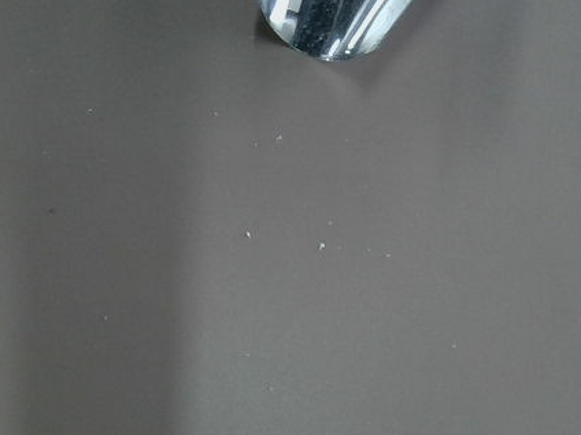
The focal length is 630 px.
Prompt: Give me the range from the camera to the spot at column 552, row 95. [centimeters]
Response: 33.9

Prompt: Kindly provide the distance between the spot at column 33, row 417 and the spot at column 495, row 193. [centimeters]
Response: 28.3

Prompt: Tell me the distance between the camera and the spot at column 495, row 193. [centimeters]
Response: 34.3

Prompt: the depth at the spot at column 421, row 293? [centimeters]
Response: 34.7

Prompt: For this image, determine the depth of the spot at column 14, row 74. [centimeters]
Response: 33.9

Prompt: Estimate how far from the lens the spot at column 533, row 286 is. [centimeters]
Response: 34.7

